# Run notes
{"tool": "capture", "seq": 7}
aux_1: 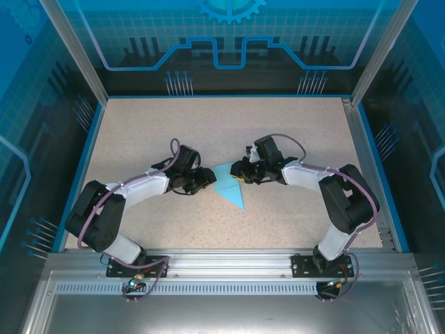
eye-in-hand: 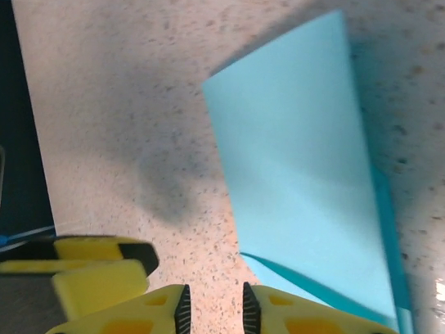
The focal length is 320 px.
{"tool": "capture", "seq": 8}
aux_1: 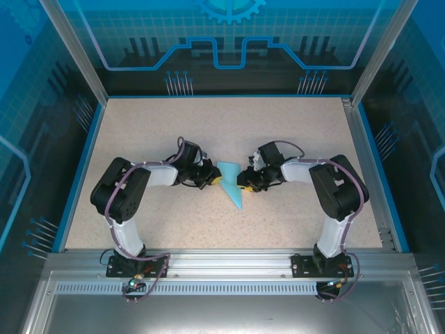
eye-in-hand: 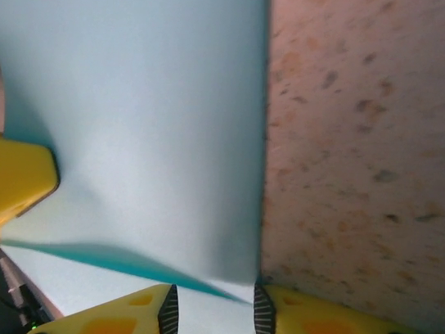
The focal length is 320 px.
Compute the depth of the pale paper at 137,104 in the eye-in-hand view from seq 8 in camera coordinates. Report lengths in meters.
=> 0.101
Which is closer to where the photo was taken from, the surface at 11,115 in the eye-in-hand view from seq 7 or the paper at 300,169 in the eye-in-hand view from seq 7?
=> paper at 300,169 in the eye-in-hand view from seq 7
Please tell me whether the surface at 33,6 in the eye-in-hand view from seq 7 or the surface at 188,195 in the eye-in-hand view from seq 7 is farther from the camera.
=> surface at 33,6 in the eye-in-hand view from seq 7
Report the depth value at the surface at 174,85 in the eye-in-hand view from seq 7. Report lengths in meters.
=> 0.210
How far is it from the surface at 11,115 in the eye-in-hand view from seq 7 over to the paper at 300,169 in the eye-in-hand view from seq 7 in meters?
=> 0.618
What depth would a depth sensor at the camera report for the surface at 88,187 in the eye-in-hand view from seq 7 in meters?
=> 0.396
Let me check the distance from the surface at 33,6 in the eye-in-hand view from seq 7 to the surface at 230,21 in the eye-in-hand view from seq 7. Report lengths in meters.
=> 0.404
